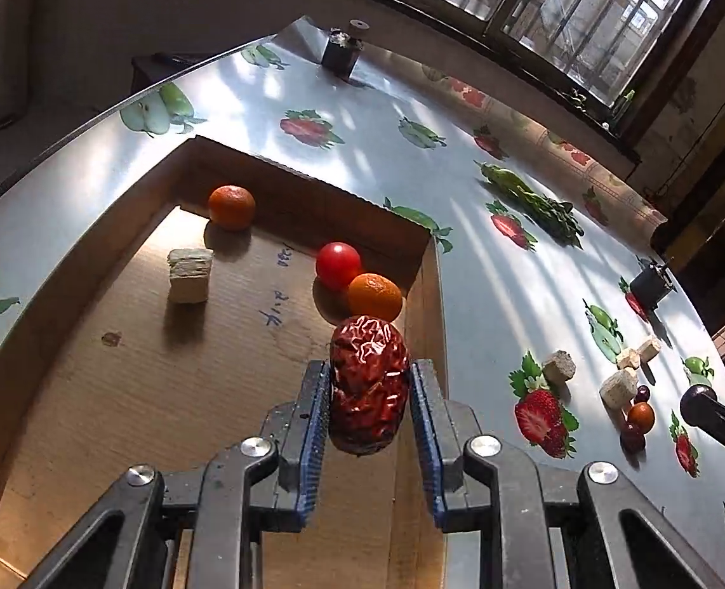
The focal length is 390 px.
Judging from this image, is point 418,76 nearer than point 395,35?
Yes

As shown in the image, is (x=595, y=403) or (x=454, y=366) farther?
(x=595, y=403)

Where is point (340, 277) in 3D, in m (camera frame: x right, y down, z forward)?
(-0.014, -0.011, 0.247)

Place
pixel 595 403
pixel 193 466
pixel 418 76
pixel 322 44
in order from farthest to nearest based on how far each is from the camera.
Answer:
pixel 418 76, pixel 322 44, pixel 595 403, pixel 193 466

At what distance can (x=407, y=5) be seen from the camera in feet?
3.213

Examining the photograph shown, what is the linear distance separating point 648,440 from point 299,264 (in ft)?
1.246

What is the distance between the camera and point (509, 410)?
25.8 centimetres

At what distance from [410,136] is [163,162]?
1.182 ft

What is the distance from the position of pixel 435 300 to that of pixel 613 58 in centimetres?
150.5

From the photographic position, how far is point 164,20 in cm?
103.0

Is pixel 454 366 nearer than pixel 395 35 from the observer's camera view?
Yes

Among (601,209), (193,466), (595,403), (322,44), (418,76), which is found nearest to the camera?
(193,466)

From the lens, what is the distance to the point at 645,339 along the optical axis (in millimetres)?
433

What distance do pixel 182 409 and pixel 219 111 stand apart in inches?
12.20

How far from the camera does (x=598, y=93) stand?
116.5cm

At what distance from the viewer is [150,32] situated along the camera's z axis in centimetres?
106.2

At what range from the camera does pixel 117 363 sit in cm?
16.8

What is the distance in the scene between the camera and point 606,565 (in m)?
0.043

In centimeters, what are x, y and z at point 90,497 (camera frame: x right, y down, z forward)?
(-11.9, 9.1, 12.3)

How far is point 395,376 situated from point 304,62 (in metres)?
0.590

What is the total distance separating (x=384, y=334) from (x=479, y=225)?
32.7cm

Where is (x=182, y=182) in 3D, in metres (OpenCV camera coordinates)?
(-0.134, -0.081, 0.259)

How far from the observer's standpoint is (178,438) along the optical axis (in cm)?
16.0
